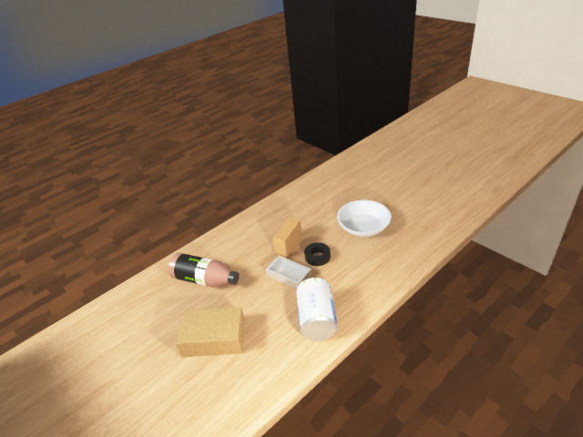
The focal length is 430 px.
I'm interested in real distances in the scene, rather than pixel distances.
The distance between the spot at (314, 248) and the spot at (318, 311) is 24.9 cm.
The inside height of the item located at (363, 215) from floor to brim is 2.9 cm.
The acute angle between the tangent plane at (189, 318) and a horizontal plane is 0°.
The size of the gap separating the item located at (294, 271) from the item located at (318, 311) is 3.3 cm.
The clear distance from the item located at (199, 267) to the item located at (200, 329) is 8.2 cm.
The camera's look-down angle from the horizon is 39°.
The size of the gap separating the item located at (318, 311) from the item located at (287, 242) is 13.7 cm.
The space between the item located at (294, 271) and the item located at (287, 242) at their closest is 1.1 cm.
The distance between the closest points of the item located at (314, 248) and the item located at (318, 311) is 10.0 cm.
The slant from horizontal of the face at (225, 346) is 90°.
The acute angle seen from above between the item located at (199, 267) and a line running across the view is 20°.
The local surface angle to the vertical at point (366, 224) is 90°.
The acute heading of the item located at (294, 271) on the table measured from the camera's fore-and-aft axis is 51°.
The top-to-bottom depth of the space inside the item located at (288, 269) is 1.3 cm.
